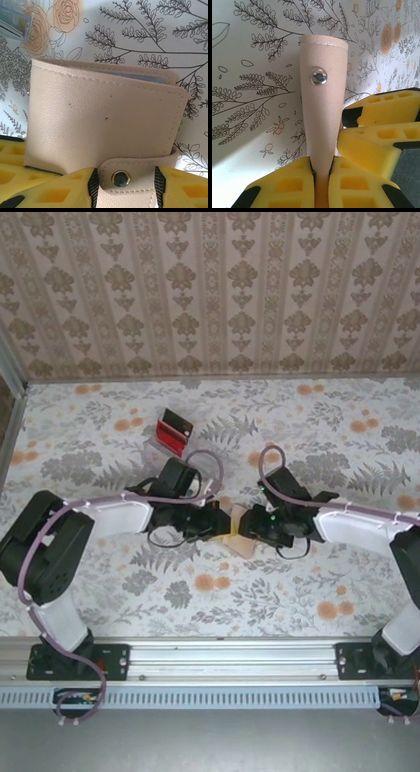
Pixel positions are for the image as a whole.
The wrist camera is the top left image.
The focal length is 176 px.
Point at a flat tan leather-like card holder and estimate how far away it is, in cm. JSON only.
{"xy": [100, 121], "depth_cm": 8.6}
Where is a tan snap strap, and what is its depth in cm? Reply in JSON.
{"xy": [142, 175], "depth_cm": 9.2}
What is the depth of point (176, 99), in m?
0.081
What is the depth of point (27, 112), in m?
0.182
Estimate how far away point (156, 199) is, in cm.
10.1
